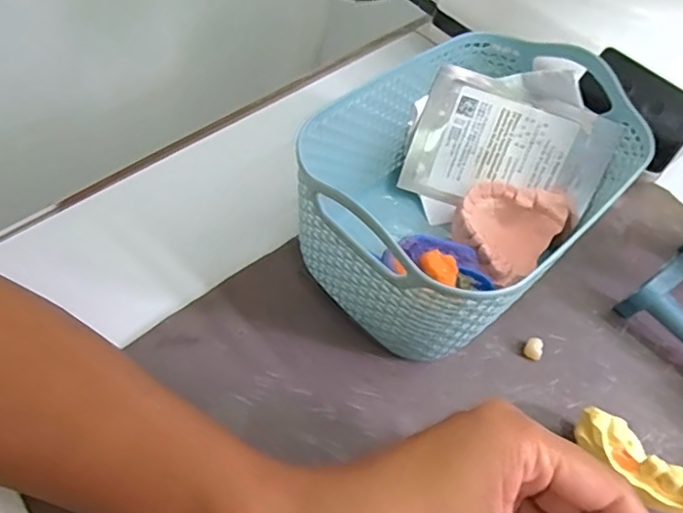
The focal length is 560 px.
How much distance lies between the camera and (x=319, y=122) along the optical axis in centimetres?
25.5

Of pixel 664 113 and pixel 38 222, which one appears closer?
pixel 38 222

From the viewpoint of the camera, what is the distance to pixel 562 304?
0.31 meters

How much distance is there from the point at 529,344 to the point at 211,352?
160 millimetres

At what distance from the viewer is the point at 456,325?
23.3 centimetres

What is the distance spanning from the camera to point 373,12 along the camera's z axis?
700 millimetres

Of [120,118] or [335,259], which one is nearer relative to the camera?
[335,259]

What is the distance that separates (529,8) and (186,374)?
33.1cm

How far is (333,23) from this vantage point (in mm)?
679

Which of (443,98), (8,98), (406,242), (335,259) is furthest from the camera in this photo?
(8,98)

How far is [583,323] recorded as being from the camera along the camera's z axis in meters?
0.31

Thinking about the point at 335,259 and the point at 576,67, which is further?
the point at 576,67

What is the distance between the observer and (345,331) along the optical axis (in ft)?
0.94

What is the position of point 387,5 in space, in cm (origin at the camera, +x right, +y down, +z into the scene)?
(5.7, -31.4, 70.5)

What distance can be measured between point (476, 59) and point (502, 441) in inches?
8.49

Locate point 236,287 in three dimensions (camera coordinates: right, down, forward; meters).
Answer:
(-0.054, 0.016, 0.291)

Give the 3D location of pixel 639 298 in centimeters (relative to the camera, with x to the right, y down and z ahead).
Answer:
(15.7, 2.2, 29.6)

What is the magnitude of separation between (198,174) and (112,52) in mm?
218

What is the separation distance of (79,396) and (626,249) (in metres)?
0.31

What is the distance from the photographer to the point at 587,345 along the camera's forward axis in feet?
0.99

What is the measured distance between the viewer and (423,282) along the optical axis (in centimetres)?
21.3

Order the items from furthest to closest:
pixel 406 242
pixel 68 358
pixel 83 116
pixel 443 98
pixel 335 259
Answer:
pixel 83 116 → pixel 443 98 → pixel 406 242 → pixel 335 259 → pixel 68 358

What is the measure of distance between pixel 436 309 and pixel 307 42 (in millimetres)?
537
